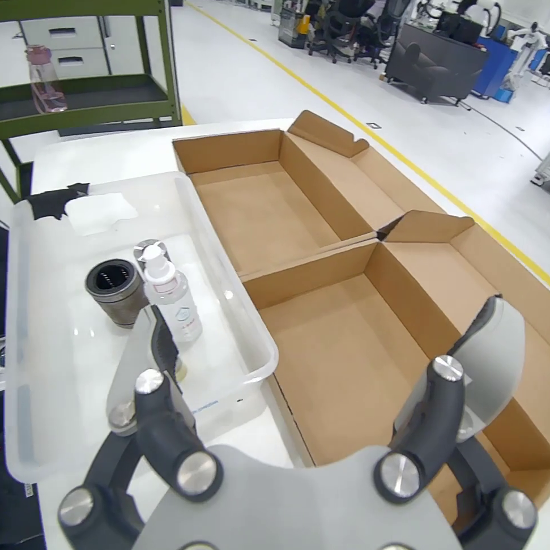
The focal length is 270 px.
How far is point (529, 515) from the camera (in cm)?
6.1
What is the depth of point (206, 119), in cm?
180.7
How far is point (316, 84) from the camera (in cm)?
257.0
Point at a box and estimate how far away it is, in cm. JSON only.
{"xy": [356, 320], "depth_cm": 37.4}
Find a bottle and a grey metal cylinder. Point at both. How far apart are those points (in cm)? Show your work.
Bottle: at (167, 287), depth ≈ 24.4 cm
Grey metal cylinder: at (127, 287), depth ≈ 27.7 cm
Offset across the image ≈ 6.0 cm
Depth offset = 27.7 - 24.4 = 3.3 cm
Distance = √(offset across the image² + depth offset²) = √(6.0² + 3.3²) = 6.8 cm
